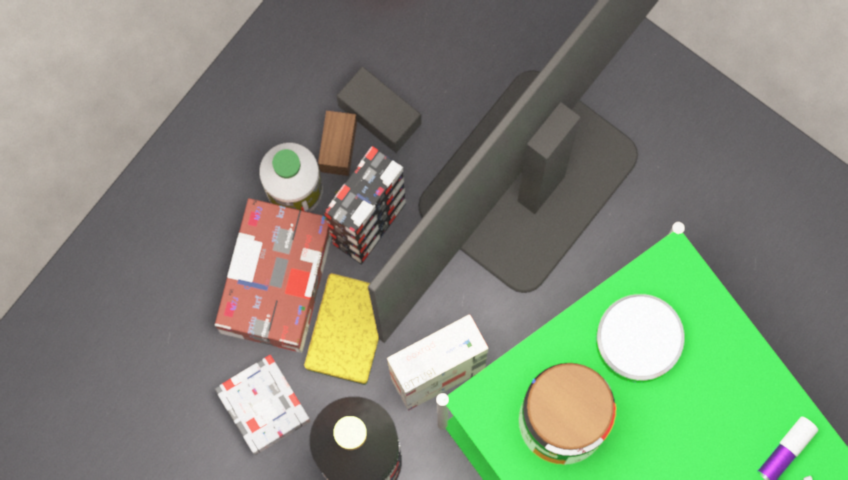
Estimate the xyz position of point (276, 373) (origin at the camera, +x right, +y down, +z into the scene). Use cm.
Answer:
(-16.2, 14.7, 225.2)

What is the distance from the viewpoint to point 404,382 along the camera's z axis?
2.104 meters

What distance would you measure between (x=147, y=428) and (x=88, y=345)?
0.116 meters

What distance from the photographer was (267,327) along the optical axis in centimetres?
222.8

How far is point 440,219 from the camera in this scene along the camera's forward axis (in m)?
1.879

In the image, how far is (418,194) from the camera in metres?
2.319

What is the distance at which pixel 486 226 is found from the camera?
7.551 ft

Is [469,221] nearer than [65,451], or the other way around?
[469,221]

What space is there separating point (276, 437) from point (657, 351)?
18.37 inches

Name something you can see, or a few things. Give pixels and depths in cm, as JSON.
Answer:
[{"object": "sponge", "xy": [344, 332], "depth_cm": 226.4}, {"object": "block", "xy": [379, 109], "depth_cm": 229.1}]

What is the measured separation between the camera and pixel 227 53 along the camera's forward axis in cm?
235.3

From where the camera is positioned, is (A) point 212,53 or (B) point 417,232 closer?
(B) point 417,232

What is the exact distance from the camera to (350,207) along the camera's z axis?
212.8cm

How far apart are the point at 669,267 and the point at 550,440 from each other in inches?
10.29

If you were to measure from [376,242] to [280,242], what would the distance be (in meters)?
0.117

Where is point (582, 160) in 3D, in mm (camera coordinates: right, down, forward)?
(179, -90, 2315)

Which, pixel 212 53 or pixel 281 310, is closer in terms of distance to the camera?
pixel 281 310

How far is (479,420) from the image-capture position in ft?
6.656
